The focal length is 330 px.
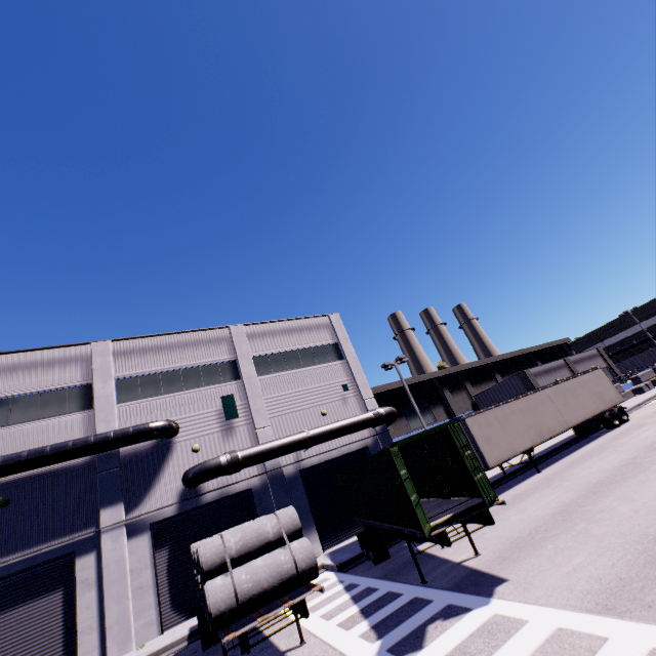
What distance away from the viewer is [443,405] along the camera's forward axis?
39625 millimetres

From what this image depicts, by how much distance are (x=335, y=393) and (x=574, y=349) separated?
207 ft

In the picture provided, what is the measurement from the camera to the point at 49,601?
13.8m

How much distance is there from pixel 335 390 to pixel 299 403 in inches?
116

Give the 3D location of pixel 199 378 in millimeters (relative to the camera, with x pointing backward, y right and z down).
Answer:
(-20734, -8132, 3207)

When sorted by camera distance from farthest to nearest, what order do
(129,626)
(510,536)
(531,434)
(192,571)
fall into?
1. (531,434)
2. (192,571)
3. (129,626)
4. (510,536)

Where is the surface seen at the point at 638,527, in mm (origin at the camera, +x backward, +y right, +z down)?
(-7637, 7219, 4642)

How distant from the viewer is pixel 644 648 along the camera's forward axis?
14.3 ft

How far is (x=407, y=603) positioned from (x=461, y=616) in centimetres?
210

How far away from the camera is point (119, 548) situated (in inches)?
593

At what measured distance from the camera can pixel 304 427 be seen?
841 inches

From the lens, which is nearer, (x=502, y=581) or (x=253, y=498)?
(x=502, y=581)

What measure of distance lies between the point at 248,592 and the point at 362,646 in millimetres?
2958

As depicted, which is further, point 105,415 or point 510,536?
point 105,415

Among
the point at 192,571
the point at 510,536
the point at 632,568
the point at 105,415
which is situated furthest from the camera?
the point at 105,415

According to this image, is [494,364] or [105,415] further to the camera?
[494,364]

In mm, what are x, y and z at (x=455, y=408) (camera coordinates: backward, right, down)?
(-39375, 15319, 9659)

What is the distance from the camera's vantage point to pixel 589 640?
4.87m

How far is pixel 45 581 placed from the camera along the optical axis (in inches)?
554

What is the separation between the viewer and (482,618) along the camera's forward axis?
21.3 feet

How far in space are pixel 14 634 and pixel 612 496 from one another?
22.6 metres

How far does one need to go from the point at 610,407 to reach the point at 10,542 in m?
34.4

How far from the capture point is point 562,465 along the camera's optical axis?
1730cm
